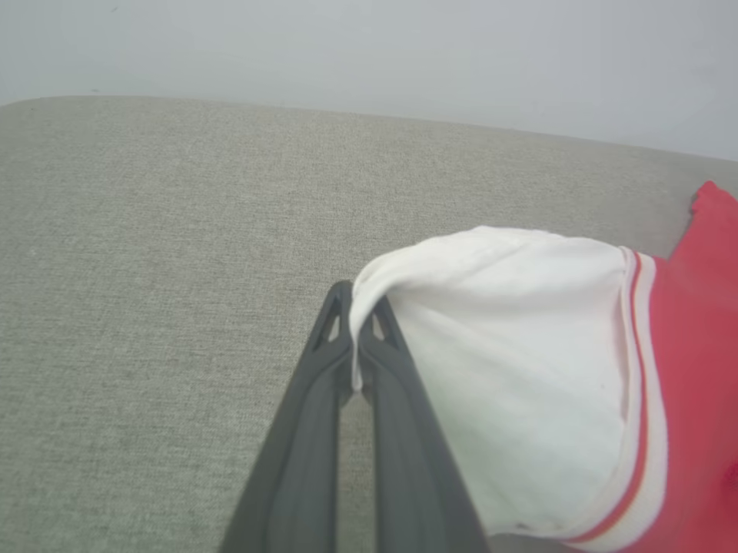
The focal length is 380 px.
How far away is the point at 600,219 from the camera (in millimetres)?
285

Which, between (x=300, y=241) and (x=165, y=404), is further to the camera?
(x=300, y=241)

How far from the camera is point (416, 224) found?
25.7cm

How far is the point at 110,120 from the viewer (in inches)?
13.10

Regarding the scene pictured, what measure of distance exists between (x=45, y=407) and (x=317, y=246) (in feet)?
0.494

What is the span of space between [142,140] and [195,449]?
0.269 meters

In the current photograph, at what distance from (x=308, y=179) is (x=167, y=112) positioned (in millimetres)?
188

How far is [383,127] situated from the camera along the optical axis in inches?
14.95

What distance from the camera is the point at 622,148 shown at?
41.1 cm

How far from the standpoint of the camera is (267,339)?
0.188m

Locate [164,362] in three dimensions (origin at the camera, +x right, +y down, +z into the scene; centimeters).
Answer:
(-9.5, 4.0, 17.4)

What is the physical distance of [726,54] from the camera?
1.657 feet

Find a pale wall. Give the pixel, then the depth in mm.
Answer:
[372, 46], 499 mm

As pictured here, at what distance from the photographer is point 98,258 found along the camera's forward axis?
8.32 inches

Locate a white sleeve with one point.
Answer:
(496, 369)

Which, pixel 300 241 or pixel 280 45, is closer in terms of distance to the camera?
pixel 300 241

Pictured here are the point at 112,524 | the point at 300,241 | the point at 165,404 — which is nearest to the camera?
the point at 112,524

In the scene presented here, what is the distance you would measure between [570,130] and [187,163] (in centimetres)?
57.3

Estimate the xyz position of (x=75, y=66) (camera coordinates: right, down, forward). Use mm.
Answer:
(-421, -302, 511)
